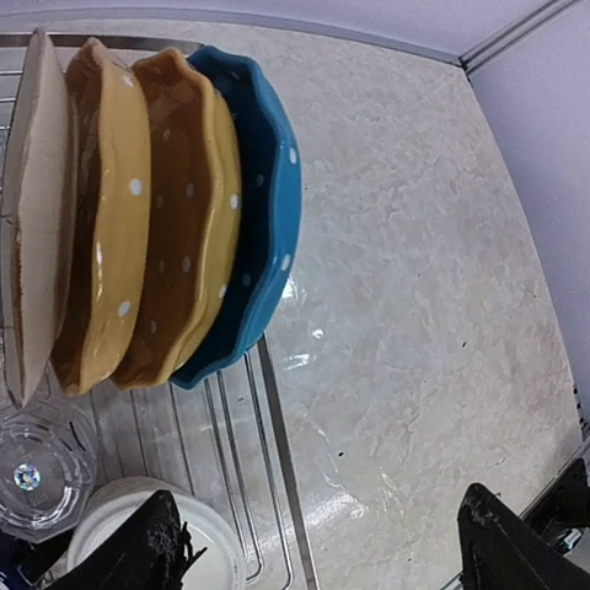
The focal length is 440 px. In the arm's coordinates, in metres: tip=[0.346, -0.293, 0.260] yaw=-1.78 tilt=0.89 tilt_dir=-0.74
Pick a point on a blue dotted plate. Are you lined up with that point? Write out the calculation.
Blue dotted plate: pixel (267, 141)
Spot straight below the gripper: (144, 444)
Error right in the image ≈ 0.008 m
Error up in the image ≈ 0.135 m
Image right, in the arm's axes = (cos(yaw), sin(yaw)) = (cos(-1.78), sin(-1.78)) = (-0.208, -0.978)
Image up, in the arm's axes = (-sin(yaw), cos(yaw)) = (0.978, -0.208)
Move = error right × image right + error up × image up = 0.008 × (-0.208, -0.978) + 0.135 × (0.978, -0.208) = (0.130, -0.036) m
Target = tip + move = (0.346, -0.293) + (0.130, -0.036) = (0.476, -0.329) m
Length of the move = √(0.130² + (-0.036)²) = 0.135 m
Lined up (within 0.02 m)? 0.135 ≥ 0.02, so no
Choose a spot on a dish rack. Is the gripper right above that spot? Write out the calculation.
Dish rack: pixel (212, 439)
Spot straight below the gripper: (144, 444)
Error right in the image ≈ 0.055 m
Error up in the image ≈ 0.006 m
Image right, in the arm's axes = (cos(yaw), sin(yaw)) = (cos(-1.78), sin(-1.78)) = (-0.208, -0.978)
Image up, in the arm's axes = (-sin(yaw), cos(yaw)) = (0.978, -0.208)
Move = error right × image right + error up × image up = 0.055 × (-0.208, -0.978) + 0.006 × (0.978, -0.208) = (-0.006, -0.055) m
Target = tip + move = (0.346, -0.293) + (-0.006, -0.055) = (0.340, -0.348) m
Length of the move = √((-0.006)² + (-0.055)²) = 0.055 m
Lined up (within 0.02 m)? 0.055 ≥ 0.02, so no
